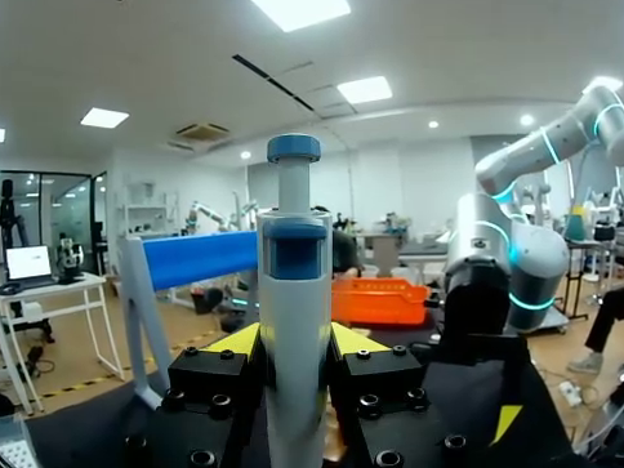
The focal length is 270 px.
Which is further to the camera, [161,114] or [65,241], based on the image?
[161,114]

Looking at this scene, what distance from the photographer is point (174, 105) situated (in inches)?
113.45

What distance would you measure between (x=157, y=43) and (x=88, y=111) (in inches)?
66.22

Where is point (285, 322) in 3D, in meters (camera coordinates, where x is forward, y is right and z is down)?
(0.081, -0.008, 0.027)

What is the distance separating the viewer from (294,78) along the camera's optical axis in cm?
270.8

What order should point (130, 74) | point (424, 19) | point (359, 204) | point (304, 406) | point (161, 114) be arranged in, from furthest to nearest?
point (359, 204) > point (161, 114) > point (130, 74) > point (424, 19) > point (304, 406)

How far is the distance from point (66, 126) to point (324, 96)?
12.386 feet

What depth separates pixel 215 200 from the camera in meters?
5.835

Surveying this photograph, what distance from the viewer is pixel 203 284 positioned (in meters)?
3.063

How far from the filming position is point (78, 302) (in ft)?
8.803

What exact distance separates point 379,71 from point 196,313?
354.0cm

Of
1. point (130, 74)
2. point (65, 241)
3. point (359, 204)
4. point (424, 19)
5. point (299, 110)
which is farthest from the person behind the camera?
point (359, 204)

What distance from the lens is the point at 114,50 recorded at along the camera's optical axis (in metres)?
1.508

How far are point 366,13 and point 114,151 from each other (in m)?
4.487

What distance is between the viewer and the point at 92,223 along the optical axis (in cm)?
434.7

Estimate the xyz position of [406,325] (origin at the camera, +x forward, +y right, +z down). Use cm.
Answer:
(64.7, 24.4, 23.5)

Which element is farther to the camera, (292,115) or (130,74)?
(292,115)

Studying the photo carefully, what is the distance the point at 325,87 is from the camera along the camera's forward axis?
2.993 m

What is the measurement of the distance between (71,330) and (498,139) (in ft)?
24.379

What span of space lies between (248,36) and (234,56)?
314mm

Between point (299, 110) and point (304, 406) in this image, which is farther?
point (299, 110)

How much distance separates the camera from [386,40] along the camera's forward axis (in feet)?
6.618

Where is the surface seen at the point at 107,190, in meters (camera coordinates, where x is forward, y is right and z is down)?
(3.917, -3.692, -0.769)
